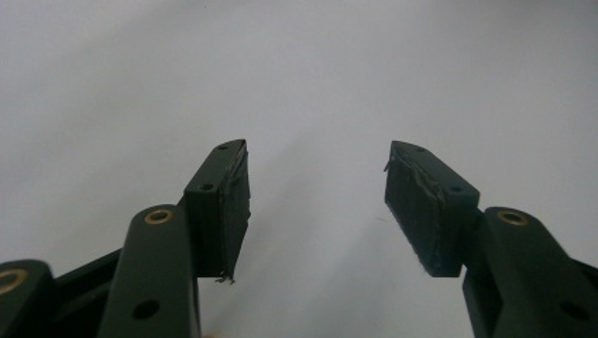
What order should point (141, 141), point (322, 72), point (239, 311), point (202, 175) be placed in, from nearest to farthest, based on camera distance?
point (202, 175), point (239, 311), point (141, 141), point (322, 72)

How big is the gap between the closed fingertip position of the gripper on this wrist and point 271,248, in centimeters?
5.2

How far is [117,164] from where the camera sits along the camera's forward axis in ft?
0.476

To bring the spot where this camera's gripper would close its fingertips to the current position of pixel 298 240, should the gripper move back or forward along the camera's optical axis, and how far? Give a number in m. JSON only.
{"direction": "forward", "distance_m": 0.034}

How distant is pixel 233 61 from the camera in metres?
0.181

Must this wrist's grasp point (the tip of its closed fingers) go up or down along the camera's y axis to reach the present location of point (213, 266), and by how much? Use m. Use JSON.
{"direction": "down", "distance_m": 0.024}

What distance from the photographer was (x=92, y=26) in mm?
174

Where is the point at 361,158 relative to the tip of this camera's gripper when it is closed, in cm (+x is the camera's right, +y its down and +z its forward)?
(2.5, -0.8, 5.8)

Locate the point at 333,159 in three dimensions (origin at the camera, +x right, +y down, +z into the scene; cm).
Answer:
(1.9, -0.5, 16.6)

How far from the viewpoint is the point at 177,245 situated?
0.066m

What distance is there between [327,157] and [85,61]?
0.462 ft

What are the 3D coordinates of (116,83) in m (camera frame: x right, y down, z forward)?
(-0.097, -0.046, 0.162)

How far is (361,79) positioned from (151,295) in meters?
0.171

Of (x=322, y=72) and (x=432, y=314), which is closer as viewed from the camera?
(x=432, y=314)

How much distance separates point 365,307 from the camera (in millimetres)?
139

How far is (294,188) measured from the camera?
0.511 ft

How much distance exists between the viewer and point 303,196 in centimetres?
15.5

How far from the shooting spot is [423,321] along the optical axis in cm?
14.1

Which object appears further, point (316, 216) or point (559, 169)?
point (559, 169)

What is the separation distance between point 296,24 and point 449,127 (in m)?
0.118

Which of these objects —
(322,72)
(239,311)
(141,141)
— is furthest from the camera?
(322,72)

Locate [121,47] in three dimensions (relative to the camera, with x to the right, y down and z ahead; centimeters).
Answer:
(-10.0, -6.9, 17.1)

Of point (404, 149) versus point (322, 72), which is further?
point (322, 72)

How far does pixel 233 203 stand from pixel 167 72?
0.382 ft

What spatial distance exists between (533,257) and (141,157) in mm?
153

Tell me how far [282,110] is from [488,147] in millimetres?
128

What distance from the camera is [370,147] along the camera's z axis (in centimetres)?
17.3
